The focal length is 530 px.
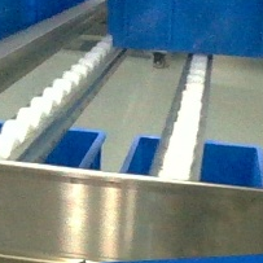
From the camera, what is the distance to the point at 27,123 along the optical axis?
49.3 centimetres

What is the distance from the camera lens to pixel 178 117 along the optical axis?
0.536 meters

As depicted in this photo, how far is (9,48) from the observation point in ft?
2.154

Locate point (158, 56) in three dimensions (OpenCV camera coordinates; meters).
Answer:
(0.041, -0.110, 0.787)

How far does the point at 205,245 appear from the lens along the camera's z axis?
34.2 centimetres

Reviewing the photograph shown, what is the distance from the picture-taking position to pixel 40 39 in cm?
73.7

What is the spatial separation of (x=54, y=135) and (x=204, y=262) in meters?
0.450

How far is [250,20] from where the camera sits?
0.744 metres

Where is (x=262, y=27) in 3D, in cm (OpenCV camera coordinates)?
(18.6, -14.6, 74.6)

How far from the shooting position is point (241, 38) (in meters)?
0.758

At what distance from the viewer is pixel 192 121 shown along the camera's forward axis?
1.741 ft

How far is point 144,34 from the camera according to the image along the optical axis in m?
0.789

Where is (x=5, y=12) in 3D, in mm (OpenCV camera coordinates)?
(-178, -169, 772)
